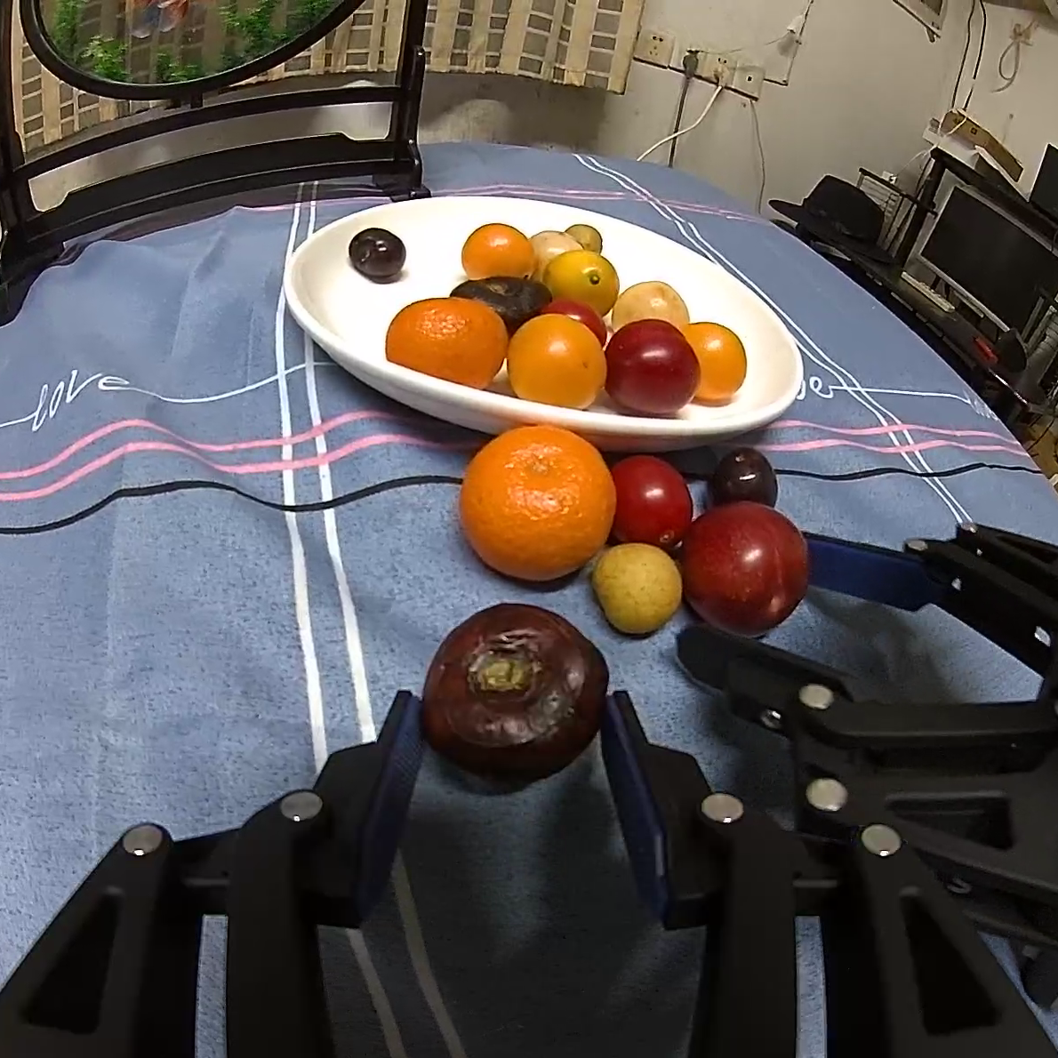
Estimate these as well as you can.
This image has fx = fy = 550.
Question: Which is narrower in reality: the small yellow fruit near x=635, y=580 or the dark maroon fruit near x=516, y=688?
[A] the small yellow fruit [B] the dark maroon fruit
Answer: A

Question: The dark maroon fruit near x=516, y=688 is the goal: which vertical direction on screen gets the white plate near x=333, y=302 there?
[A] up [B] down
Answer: B

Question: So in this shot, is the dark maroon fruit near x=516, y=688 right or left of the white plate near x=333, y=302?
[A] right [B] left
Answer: A

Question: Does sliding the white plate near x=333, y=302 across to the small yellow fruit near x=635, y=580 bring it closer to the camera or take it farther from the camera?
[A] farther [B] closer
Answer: B

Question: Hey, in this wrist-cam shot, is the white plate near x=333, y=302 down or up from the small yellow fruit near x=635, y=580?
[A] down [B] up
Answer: B

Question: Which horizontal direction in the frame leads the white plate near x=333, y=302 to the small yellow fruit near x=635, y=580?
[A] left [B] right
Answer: B

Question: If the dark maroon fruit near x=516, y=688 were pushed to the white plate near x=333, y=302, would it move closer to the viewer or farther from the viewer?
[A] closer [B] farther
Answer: B

